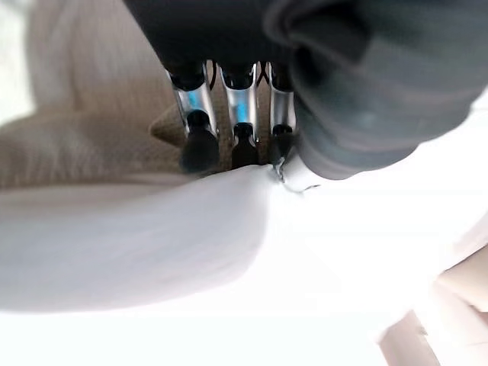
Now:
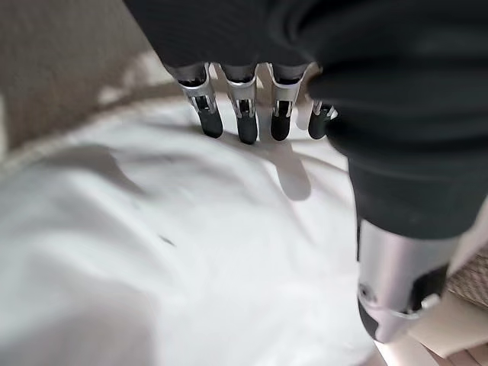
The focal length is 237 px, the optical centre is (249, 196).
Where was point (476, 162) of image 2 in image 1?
on the gripper
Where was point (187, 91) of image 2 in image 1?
moved
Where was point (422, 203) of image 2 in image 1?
on the gripper
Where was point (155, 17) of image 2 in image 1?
on the gripper
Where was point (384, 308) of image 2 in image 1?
moved
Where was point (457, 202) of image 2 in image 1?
on the gripper
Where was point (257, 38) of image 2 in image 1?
on the gripper
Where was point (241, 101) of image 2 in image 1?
moved
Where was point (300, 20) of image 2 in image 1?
on the gripper
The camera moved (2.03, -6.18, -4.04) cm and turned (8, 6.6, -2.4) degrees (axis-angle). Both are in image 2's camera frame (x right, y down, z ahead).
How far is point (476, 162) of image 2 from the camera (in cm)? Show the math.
In image 1: it moves with the camera, so can't triangulate
Depth ≈ 5.2 cm
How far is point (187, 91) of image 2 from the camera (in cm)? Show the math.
In image 1: it moved, so can't triangulate
Depth ≈ 12.9 cm
